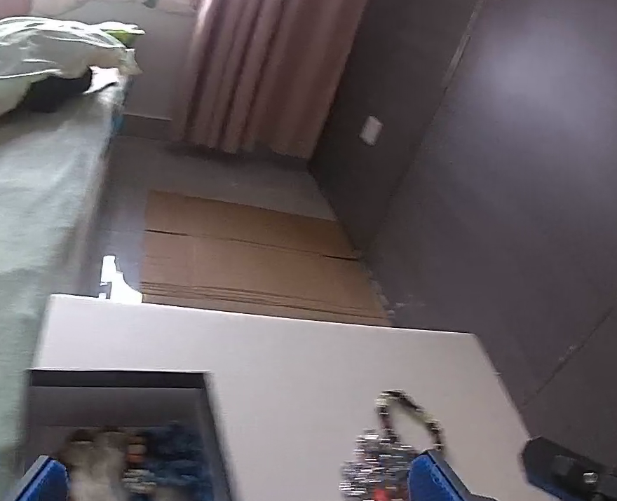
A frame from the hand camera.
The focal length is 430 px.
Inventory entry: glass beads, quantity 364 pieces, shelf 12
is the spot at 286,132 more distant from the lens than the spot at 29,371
Yep.
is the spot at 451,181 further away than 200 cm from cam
Nope.
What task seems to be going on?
Sorting jewellery into a box
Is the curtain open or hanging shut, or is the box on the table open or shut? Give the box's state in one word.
Open
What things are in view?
A bed with bedding, a curtain, flattened cardboard, a white table, an open box of items, a pile of beaded jewellery and blue-tipped gripper fingers.
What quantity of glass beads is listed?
The listed quantity is 364 pieces.
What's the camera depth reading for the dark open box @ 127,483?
18.0 cm.
